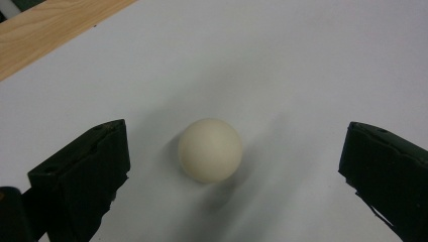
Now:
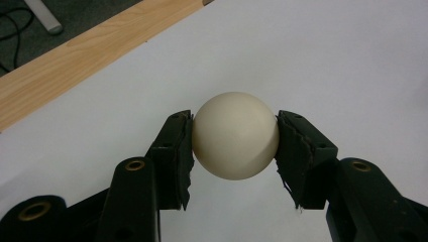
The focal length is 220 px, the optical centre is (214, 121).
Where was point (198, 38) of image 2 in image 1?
[170, 18]
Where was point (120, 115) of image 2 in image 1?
[46, 139]
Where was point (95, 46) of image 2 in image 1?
[25, 37]
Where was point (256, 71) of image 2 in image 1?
[257, 59]
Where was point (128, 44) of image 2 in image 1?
[74, 33]
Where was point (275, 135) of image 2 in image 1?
moved
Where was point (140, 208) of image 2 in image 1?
on the gripper
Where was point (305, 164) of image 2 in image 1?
on the gripper
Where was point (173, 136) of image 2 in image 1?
on the gripper
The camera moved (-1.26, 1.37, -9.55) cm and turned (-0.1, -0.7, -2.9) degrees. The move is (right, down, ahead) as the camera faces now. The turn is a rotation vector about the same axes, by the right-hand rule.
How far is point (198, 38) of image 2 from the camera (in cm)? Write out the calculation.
Same point in image 1: (170, 18)
Lens distortion: small
Without the rotation = (170, 18) rotated by (0.1, 0.7, 2.9) degrees = (178, 16)
Disparity in y = 16 - 38 = -22 px
Pixels from centre = 16 - 121 = -105 px
Depth = (focal length * move down - pixels from centre * move ahead) / disparity = (220 * 1.37 - (-105) * (-9.55)) / (-22) = (301.4 - 1002.75) / (-22) = -701.35 / (-22) = 31.9 cm
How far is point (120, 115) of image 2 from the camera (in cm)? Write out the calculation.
Same point in image 1: (46, 139)
Lens distortion: small
Without the rotation = (46, 139) rotated by (0.1, 0.7, 2.9) degrees = (50, 130)
Disparity in x = 50 - 120 = -70 px
Pixels from centre = 50 - 214 = -164 px
Depth = (focal length * move right - pixels from centre * move ahead) / disparity = (220 * (-1.26) - (-164) * (-9.55)) / (-70) = (-277.2 - 1566.2) / (-70) = -1843.4 / (-70) = 26.3 cm
